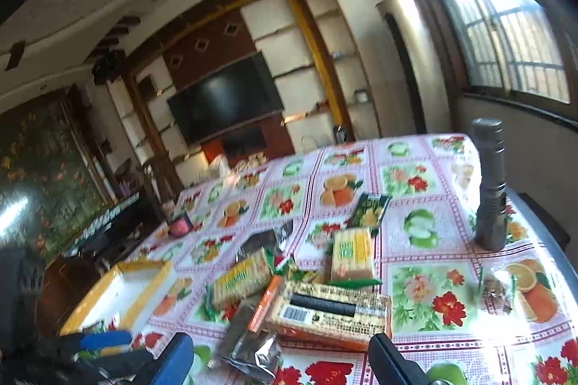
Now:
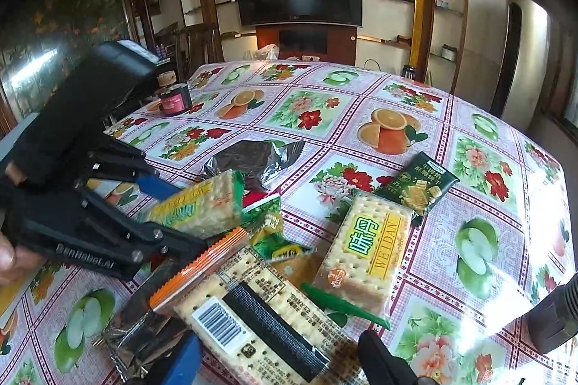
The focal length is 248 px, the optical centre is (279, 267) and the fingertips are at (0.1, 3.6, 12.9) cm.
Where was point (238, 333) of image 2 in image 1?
[306, 313]
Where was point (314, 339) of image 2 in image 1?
[343, 299]
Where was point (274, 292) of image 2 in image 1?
[312, 290]
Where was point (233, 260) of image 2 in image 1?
[285, 286]
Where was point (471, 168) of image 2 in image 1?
[397, 184]
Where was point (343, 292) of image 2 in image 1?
[348, 278]
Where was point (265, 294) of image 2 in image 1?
[308, 293]
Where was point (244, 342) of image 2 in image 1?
[312, 316]
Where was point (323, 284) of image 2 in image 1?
[336, 279]
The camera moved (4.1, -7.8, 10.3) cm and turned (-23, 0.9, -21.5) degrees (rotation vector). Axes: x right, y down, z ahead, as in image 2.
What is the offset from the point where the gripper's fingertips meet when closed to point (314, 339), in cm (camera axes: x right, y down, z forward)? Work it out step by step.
In image 1: (343, 299)
Lens distortion: small
With the camera's turn undone = (343, 299) rotated by (23, -0.9, 21.5) degrees = (342, 221)
Parallax in y = 221 − 339 = -118 px
Pixels from centre = 221 − 267 = -46 px
Depth = (focal length × move down − pixels from centre × move ahead) ÷ parallax = (248 × (-7.8) − (-46) × 10.3) ÷ (-118) = (-1934.4 − (-473.8)) ÷ (-118) = -1460.6 ÷ (-118) = 12.4 cm
Right of the camera = (x − centre x) × depth ÷ focal length = (314 − 279) × 12.4 ÷ 248 = 1.8 cm
Down from the camera = (y − centre y) × depth ÷ focal length = (339 − 267) × 12.4 ÷ 248 = 3.6 cm
From the fingertips = (right, down, depth) − fingertips = (1.8, 3.6, 12.4) − (0.1, 3.6, 12.9) = (1.7, 0.0, -0.5) cm
Between the fingers? yes
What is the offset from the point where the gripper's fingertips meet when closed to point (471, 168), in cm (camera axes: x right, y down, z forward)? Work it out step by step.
In image 1: (397, 184)
Lens distortion: too large to triangulate
Depth by eye ≈ 19.6 cm
Right of the camera ≈ 21.2 cm
Down from the camera ≈ -10.9 cm
From the fingertips = (right, down, depth) − fingertips = (21.2, -10.9, 19.6) − (0.1, 3.6, 12.9) = (21.1, -14.5, 6.7) cm
Between the fingers? no
